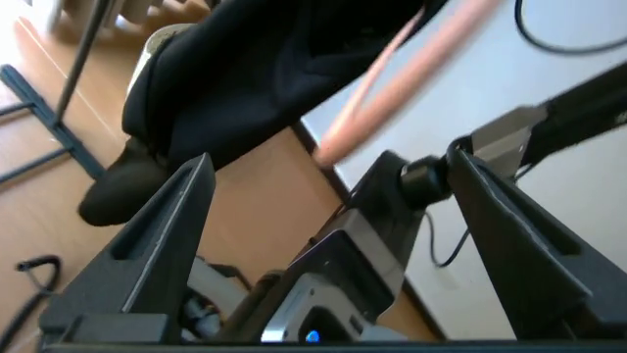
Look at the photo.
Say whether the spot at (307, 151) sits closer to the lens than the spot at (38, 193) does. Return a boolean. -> False
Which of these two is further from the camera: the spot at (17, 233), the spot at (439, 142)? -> I think the spot at (439, 142).
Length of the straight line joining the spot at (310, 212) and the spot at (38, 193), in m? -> About 1.05 meters.
